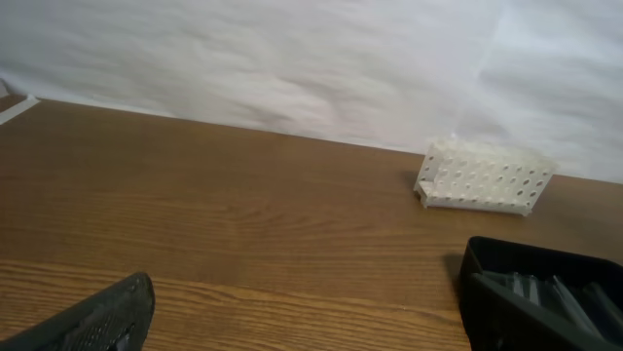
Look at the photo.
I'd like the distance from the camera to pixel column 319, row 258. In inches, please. 14.0
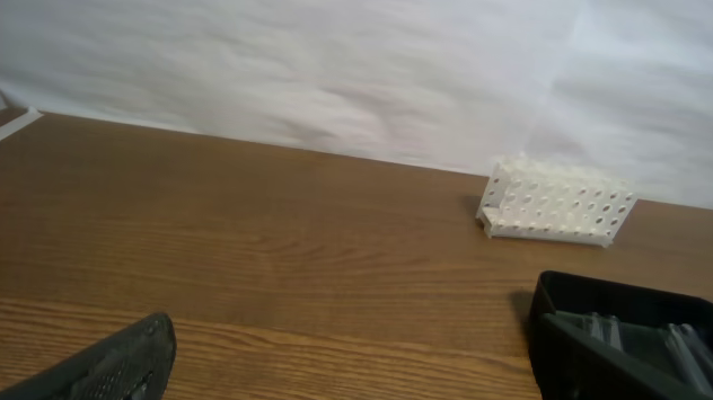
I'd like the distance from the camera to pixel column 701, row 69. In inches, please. 22.0
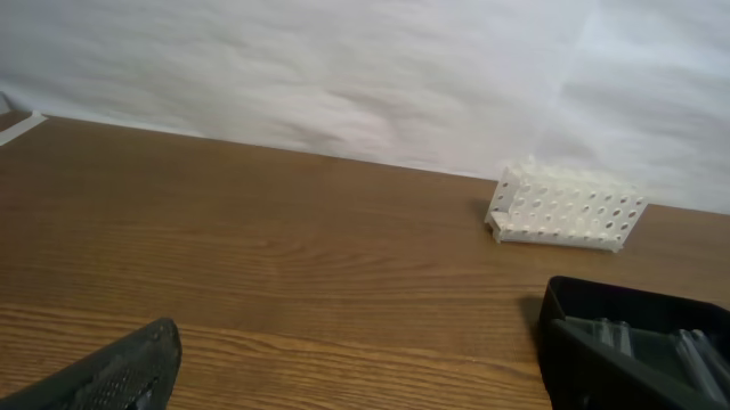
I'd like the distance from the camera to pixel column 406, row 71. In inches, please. 22.4
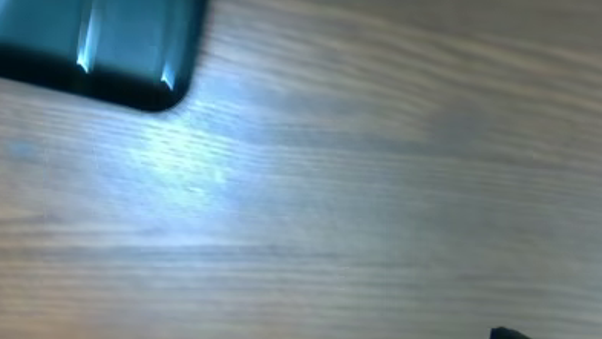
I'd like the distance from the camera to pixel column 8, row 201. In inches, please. 12.6
